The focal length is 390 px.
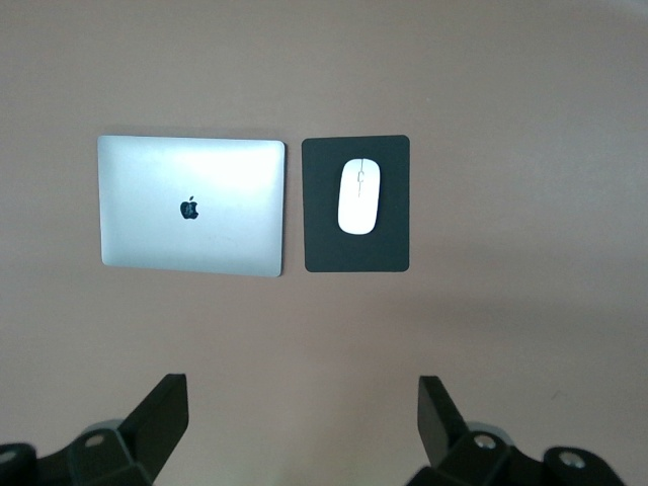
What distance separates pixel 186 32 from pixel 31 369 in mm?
637

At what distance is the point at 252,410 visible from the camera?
2.202 ft

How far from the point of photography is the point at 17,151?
642 millimetres

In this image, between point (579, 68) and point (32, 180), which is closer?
point (579, 68)

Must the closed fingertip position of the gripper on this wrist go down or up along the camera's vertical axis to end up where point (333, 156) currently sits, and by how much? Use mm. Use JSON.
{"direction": "up", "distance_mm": 201}

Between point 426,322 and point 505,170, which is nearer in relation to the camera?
point 505,170

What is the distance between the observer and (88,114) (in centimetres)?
62.4

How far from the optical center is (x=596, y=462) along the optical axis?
0.315 feet

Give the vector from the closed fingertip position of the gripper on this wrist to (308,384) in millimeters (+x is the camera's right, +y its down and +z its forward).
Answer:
(-21, 167, 492)

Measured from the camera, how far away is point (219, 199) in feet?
2.02

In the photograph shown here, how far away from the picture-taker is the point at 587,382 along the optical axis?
617 millimetres

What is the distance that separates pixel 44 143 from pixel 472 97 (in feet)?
2.24

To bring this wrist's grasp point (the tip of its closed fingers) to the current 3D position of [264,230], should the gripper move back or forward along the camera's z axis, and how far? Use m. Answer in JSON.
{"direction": "forward", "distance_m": 0.454}

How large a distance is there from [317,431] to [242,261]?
0.32 metres

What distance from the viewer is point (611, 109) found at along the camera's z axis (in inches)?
22.09

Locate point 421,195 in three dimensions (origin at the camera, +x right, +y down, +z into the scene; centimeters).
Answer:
(14.4, -7.9, 59.9)

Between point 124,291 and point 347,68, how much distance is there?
1.680 ft

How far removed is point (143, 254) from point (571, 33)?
0.73 metres

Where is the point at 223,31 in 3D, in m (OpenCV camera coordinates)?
(-0.157, -0.326, 0.590)

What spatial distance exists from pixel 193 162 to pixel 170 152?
1.62 inches

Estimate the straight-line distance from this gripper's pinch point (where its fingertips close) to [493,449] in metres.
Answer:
0.08

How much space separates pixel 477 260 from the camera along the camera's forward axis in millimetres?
606

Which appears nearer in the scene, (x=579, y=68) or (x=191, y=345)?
(x=579, y=68)

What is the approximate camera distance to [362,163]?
1.927 feet

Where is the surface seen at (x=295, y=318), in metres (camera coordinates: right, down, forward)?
(-0.052, 0.116, 0.642)
